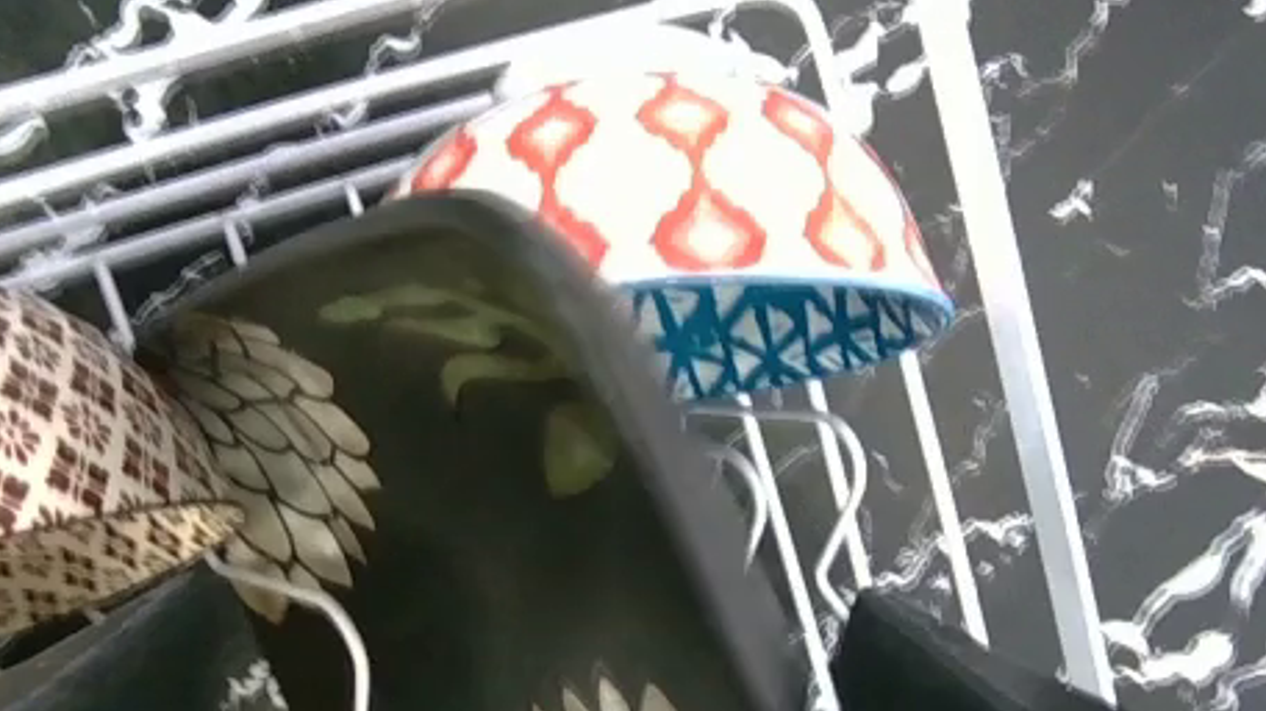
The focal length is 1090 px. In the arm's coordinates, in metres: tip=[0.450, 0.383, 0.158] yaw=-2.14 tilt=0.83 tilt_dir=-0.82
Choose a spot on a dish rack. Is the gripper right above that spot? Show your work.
Dish rack: at (217, 184)
Where the gripper would land: (386, 504)
Offset right in the picture ~ -0.041 m
Offset up in the picture ~ 0.081 m
Picture right, in the arm's axes = (cos(yaw), sin(yaw)) = (cos(-2.14), sin(-2.14)) = (-0.539, -0.842)
Picture up, in the arm's axes = (-sin(yaw), cos(yaw)) = (0.842, -0.539)
Move = offset right * picture right + offset up * picture up = -0.041 * (-0.539, -0.842) + 0.081 * (0.842, -0.539) = (0.090, -0.009) m
New position = tip + move = (0.450, 0.383) + (0.090, -0.009) = (0.540, 0.374) m
Length of the move = sqrt(0.090**2 + (-0.009)**2) = 0.090 m
Lined up (within 0.02 m)? 0.090 >= 0.02, so no
